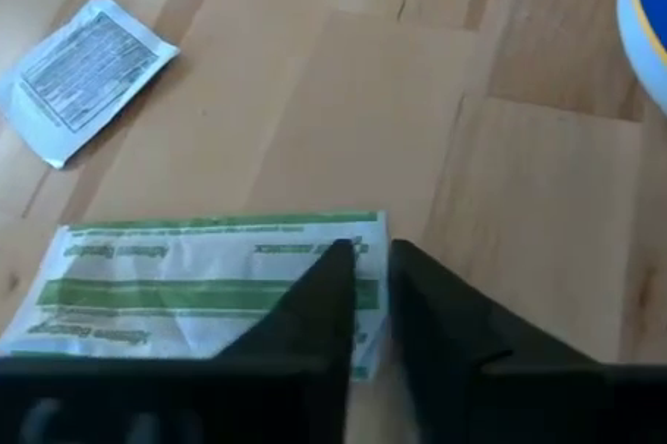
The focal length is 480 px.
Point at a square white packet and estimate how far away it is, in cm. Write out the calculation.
Location: (84, 75)
Opposite edges: (19, 135), (138, 20)
Span in the image = √((138 - 19)² + (135 - 20)²) = 165 px
Physical span ≈ 5.6 cm
Distance from the camera = focal length × physical span / span in the image = 480 × 5.6 / 165 = 16.3 cm
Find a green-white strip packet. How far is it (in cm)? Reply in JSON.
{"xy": [194, 282], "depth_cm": 12.0}
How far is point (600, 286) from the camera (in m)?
0.108
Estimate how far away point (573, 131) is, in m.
0.124
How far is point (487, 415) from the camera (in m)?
0.058
